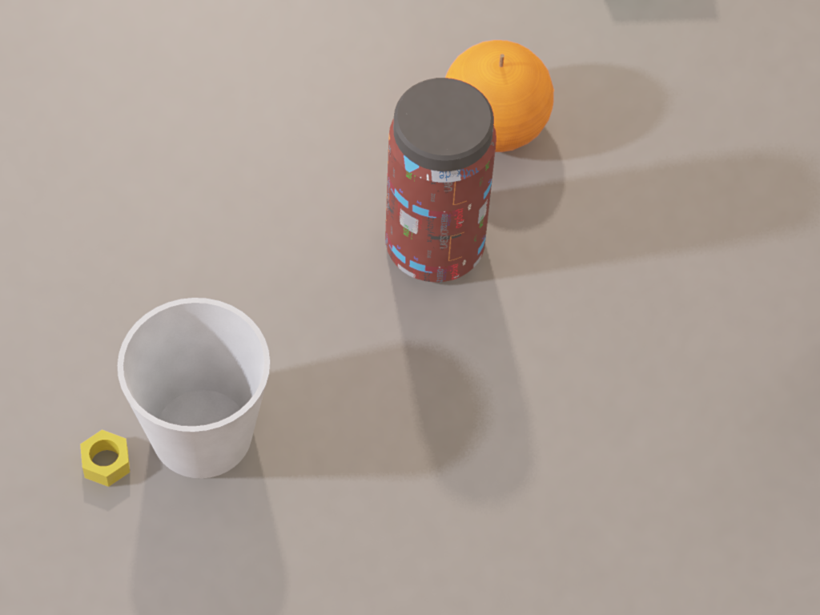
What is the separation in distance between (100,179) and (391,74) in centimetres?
19.5

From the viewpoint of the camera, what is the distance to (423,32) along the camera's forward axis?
1.419 m

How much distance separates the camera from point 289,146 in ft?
4.506

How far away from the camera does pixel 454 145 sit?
3.987 feet

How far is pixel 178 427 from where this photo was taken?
46.56 inches

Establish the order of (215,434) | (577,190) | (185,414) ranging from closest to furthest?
1. (215,434)
2. (185,414)
3. (577,190)

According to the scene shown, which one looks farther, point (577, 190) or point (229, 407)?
point (577, 190)

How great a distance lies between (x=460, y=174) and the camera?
122.7 centimetres

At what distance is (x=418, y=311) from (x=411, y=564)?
162mm

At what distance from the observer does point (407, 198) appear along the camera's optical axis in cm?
125.4

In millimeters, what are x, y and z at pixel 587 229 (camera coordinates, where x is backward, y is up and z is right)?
(-1349, 47, 107)

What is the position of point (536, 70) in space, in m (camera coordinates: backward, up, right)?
(-1.337, 0.142, 0.076)

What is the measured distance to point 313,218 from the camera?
53.07 inches

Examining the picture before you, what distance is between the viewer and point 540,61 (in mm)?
1347

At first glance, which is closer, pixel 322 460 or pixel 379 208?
pixel 322 460

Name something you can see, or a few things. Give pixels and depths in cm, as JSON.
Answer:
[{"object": "jar", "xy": [439, 179], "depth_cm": 122.7}, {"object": "nut", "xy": [100, 445], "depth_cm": 126.1}]

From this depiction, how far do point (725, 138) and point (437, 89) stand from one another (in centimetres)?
23.7

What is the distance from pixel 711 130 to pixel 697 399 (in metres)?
0.190
